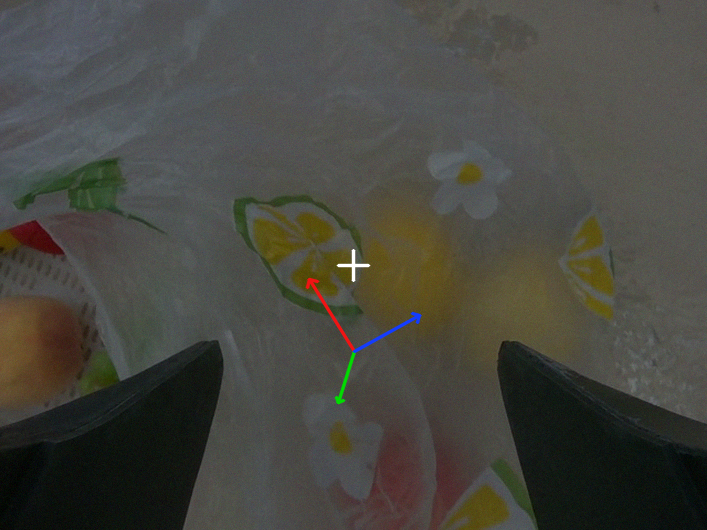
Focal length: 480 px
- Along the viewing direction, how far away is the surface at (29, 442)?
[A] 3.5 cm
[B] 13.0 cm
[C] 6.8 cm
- C
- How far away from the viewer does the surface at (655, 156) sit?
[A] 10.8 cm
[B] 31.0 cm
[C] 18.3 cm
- B
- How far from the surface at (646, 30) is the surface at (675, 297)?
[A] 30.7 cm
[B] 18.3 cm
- B
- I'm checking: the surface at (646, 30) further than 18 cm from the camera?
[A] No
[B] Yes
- B
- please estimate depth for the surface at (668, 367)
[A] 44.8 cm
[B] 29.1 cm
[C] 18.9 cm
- B
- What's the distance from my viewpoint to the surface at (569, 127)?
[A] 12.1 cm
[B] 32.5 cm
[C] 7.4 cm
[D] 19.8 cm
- B
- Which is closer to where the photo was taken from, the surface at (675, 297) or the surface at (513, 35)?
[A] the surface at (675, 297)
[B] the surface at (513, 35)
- A
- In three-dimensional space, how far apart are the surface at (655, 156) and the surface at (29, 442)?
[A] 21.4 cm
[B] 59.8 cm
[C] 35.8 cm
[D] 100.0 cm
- C
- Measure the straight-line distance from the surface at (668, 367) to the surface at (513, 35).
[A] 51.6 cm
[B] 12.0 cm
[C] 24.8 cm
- C
